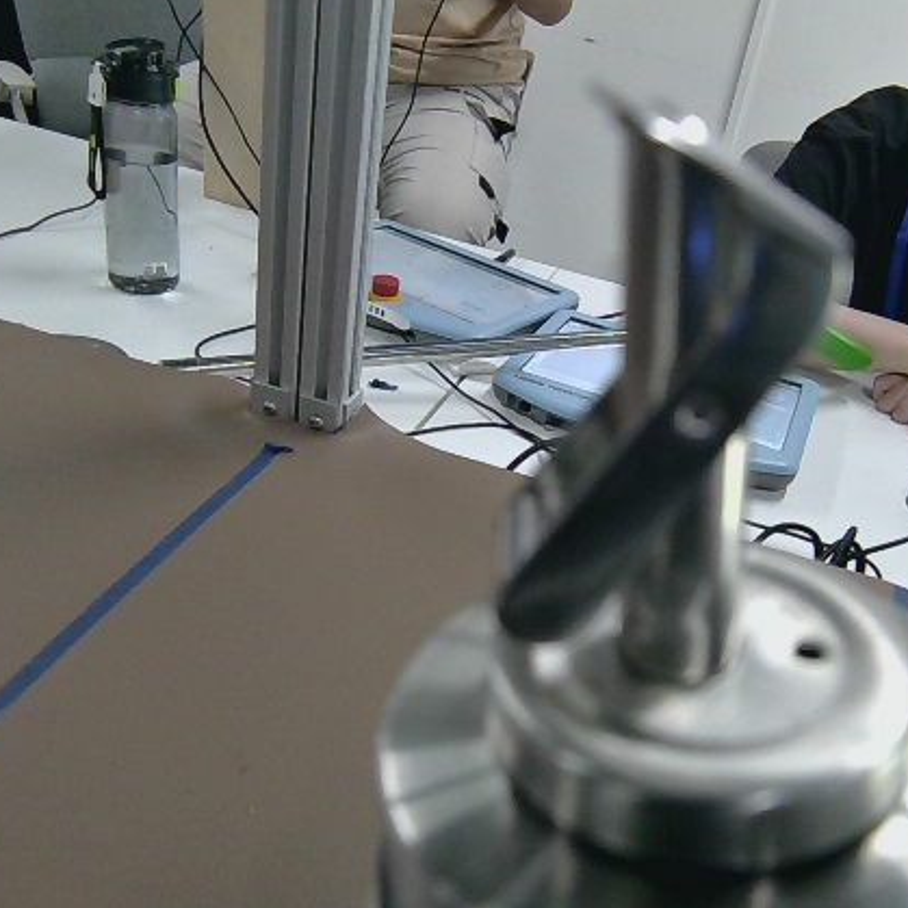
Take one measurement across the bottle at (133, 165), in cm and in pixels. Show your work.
Physical size ≈ 23.8 cm
Edges: (132, 40), (135, 291)
Size in the image = √((135 - 132)² + (291 - 40)²) = 251 px
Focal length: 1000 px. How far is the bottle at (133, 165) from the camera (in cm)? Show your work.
Distance from the camera = focal length × physical size / size in the image = 1000 × 23.8 / 251 = 94.8 cm
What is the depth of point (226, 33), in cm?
120.4
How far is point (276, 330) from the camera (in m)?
0.622
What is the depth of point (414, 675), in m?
0.176
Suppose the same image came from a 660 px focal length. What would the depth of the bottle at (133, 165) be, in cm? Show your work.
Distance from the camera = focal length × physical size / size in the image = 660 × 23.8 / 251 = 62.6 cm
